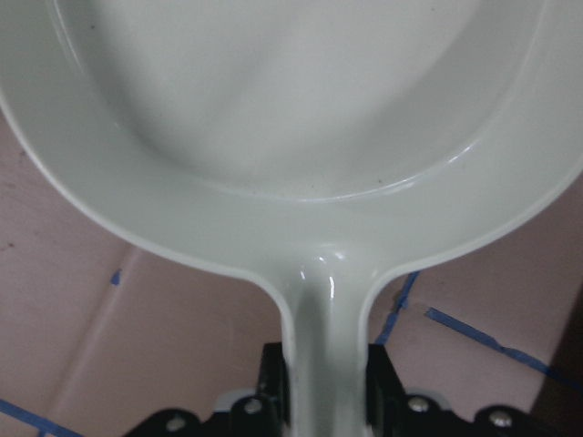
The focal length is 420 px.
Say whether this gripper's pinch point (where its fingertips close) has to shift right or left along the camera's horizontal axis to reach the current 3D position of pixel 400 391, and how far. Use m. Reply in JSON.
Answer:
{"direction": "right", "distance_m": 0.019}

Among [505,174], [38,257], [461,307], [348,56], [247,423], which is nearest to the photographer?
[247,423]

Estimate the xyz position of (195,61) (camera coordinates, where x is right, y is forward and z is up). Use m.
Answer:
(-0.041, 0.178, 0.066)

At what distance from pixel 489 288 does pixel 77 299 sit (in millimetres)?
377

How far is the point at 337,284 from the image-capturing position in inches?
5.82

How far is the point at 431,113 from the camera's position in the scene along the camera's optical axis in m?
0.18

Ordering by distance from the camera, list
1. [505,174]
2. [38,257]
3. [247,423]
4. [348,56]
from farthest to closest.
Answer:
[38,257]
[348,56]
[505,174]
[247,423]

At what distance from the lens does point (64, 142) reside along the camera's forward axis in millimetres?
145

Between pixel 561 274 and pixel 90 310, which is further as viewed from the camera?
pixel 561 274

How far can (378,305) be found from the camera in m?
0.40

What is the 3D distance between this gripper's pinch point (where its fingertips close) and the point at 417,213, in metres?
0.07

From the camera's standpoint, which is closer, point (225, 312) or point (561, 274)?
point (225, 312)

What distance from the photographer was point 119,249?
1.225 feet

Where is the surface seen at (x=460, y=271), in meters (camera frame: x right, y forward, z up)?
(0.158, 0.401, -0.050)

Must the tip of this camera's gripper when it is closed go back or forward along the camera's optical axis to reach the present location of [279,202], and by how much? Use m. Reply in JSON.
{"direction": "forward", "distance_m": 0.026}

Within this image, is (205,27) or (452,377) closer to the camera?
(205,27)

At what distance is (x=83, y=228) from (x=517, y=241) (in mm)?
401

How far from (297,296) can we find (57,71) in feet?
0.40

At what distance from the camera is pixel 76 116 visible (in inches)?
6.20

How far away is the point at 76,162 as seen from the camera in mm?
145

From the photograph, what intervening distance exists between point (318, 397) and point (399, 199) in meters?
0.09

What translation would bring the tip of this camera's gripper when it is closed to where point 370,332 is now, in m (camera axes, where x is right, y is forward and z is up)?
(0.060, 0.236, -0.049)

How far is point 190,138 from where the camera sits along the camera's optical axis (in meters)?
0.18

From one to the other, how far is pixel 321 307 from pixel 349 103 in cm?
9.1

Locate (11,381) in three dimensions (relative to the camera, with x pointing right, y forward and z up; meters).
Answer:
(-0.246, 0.367, -0.143)

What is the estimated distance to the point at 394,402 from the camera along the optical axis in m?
0.12

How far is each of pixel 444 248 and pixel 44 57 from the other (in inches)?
6.17
